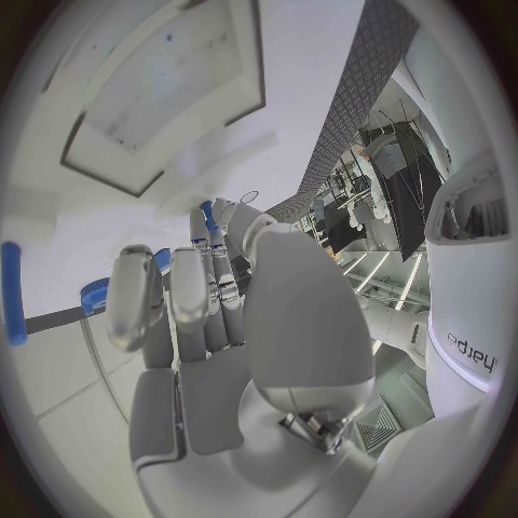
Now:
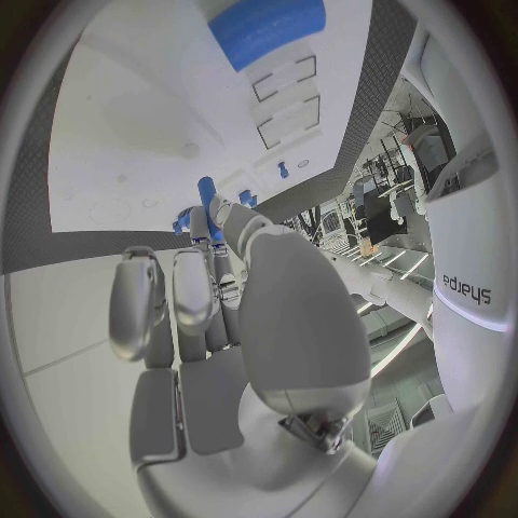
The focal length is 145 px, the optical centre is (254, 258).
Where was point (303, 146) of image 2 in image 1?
[251, 189]
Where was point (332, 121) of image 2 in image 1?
[294, 150]
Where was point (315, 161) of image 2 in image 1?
[271, 200]
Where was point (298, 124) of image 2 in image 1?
[236, 164]
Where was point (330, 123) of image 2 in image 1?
[291, 153]
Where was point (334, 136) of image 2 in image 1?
[295, 169]
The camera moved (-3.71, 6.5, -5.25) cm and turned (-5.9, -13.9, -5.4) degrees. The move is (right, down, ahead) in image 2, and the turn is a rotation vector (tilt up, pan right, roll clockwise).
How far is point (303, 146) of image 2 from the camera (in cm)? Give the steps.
In image 1: (251, 189)
Lens distortion: too large to triangulate
Estimated depth ≈ 18.6 cm
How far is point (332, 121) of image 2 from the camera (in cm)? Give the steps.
In image 1: (294, 150)
Lens distortion: too large to triangulate
Estimated depth ≈ 14.9 cm
